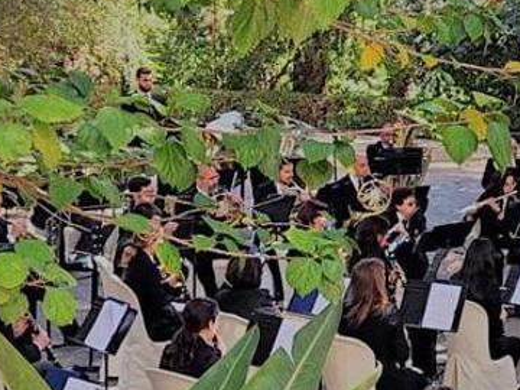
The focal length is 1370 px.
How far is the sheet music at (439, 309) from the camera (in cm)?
823.4
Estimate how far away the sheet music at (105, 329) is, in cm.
796.1
